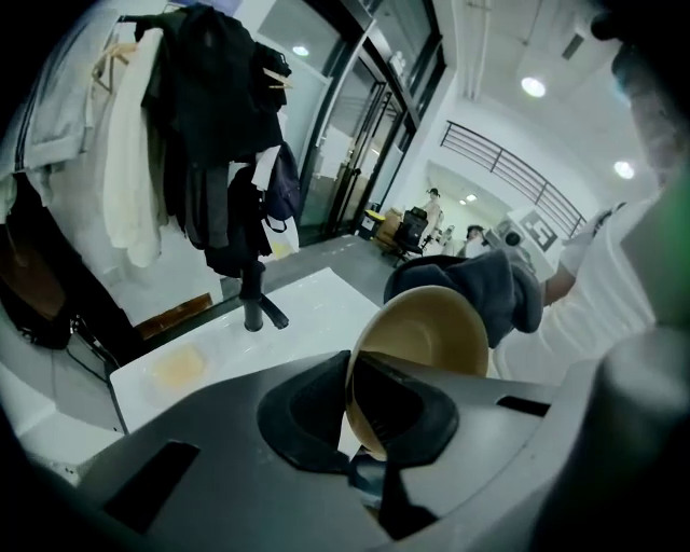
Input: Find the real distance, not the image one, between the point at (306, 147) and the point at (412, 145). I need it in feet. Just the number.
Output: 9.3
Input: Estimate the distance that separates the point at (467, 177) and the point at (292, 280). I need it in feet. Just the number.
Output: 15.6
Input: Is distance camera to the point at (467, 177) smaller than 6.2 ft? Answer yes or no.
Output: No
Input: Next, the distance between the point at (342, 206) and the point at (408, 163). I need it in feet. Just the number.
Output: 6.7
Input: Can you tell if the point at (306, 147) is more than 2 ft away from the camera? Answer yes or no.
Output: Yes
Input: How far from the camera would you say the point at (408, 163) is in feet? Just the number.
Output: 9.8
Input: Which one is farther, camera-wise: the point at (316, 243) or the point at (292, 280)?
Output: point at (316, 243)
